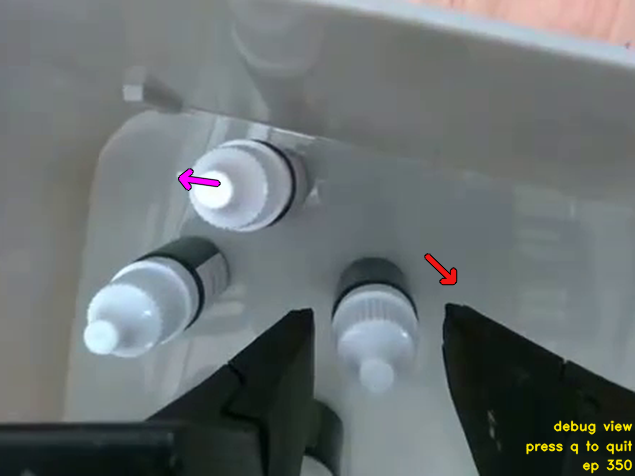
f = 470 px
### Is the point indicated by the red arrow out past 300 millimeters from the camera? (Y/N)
N

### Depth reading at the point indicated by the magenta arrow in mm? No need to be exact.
123 millimeters

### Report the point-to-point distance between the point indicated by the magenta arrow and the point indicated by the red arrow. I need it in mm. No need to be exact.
76 millimeters

